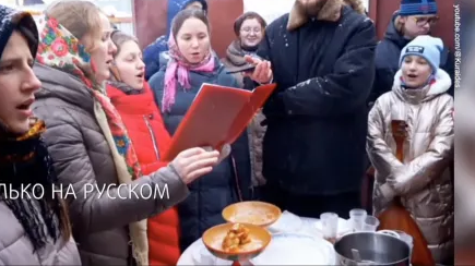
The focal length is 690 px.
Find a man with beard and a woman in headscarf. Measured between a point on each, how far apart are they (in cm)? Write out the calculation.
Man with beard: pixel (317, 94), depth ≈ 277.1 cm
Woman in headscarf: pixel (175, 109), depth ≈ 275.0 cm
Gap in the image plane ≈ 57.2 cm
Depth gap = 277.1 - 275.0 = 2.1 cm
Total distance = √(gap in the image plane² + depth gap²) = √(57.2² + 2.1²) = 57.2 cm
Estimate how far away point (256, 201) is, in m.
2.895
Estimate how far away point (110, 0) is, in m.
2.727
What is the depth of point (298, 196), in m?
2.913
